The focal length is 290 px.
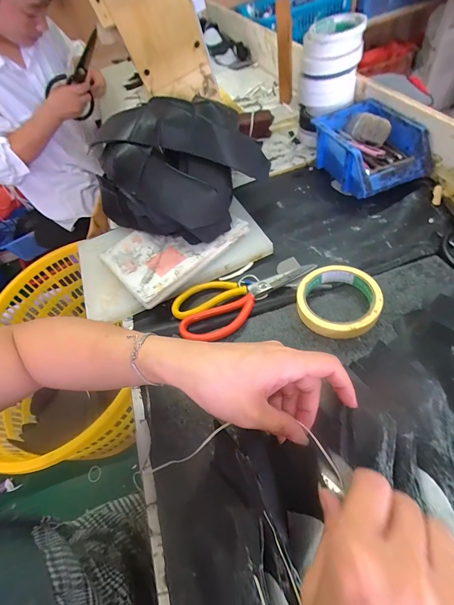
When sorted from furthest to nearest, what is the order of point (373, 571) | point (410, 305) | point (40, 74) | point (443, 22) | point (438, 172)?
point (443, 22) > point (40, 74) > point (438, 172) > point (410, 305) > point (373, 571)

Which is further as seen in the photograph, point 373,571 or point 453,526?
point 453,526

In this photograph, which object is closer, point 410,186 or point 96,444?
point 410,186

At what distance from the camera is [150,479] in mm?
307

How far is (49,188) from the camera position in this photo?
0.984m

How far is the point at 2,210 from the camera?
5.420 ft

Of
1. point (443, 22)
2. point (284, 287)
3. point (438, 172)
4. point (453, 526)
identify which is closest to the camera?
point (453, 526)

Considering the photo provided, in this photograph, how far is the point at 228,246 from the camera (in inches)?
17.99

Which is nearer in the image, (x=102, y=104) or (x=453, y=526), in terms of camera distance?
(x=453, y=526)

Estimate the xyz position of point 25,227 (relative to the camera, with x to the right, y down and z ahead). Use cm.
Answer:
(-122.9, -45.6, 179.9)

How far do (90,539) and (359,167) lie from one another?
627 millimetres

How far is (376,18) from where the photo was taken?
75.35 inches

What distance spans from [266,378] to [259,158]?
47.4 cm

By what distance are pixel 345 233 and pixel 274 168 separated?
0.239 metres

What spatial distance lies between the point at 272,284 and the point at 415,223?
0.240 meters

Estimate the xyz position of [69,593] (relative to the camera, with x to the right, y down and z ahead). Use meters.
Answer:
(-0.110, 0.203, 0.206)

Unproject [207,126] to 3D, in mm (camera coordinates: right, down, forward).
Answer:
(-31, -277, 465)

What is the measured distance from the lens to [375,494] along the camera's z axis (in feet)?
0.506

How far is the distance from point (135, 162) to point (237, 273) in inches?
8.96

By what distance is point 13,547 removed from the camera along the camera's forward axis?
0.193 meters

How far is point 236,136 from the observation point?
20.16 inches

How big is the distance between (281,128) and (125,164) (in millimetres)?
432

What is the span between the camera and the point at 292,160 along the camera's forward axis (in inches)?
24.07
